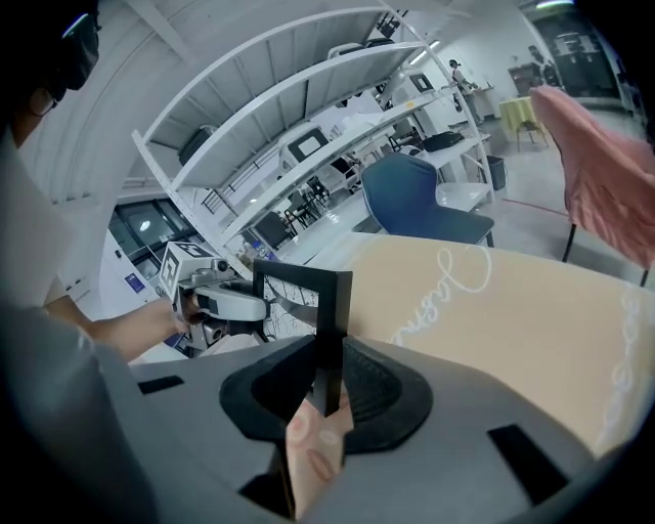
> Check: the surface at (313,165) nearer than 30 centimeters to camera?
No
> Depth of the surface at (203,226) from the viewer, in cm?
69.3 centimeters
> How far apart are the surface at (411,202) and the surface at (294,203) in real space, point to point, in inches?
89.2 inches
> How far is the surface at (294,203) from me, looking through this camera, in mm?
2620 millimeters
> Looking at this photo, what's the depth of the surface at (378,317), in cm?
15.8 centimeters
